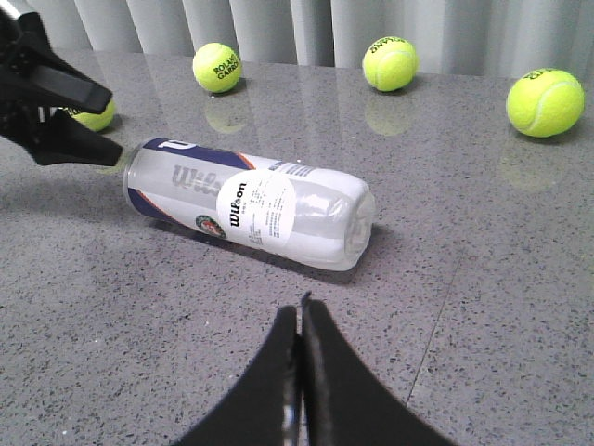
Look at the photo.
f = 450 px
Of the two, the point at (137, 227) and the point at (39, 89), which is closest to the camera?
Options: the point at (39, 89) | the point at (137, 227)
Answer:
the point at (39, 89)
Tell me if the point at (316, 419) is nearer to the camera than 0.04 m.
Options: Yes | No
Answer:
No
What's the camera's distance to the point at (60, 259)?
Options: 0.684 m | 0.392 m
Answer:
0.392 m
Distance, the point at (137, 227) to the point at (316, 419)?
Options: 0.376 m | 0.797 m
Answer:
0.376 m
